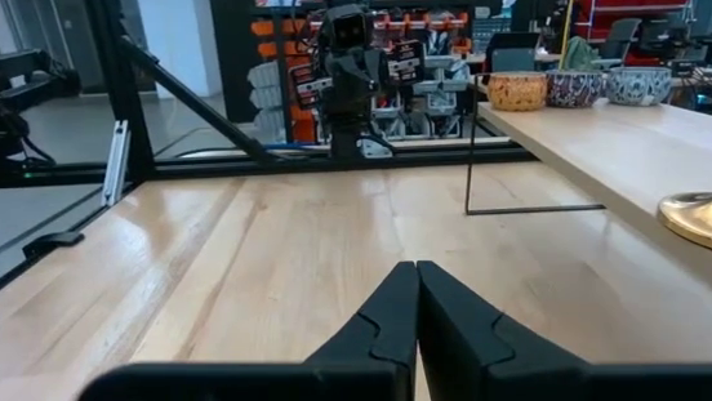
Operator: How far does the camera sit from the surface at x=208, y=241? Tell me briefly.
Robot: Looks like 518 mm.
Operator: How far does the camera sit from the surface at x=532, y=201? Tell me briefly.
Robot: Looks like 586 mm.
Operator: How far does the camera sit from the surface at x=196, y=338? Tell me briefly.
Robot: Looks like 351 mm.
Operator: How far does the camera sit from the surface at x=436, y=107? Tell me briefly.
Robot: Looks like 2312 mm.
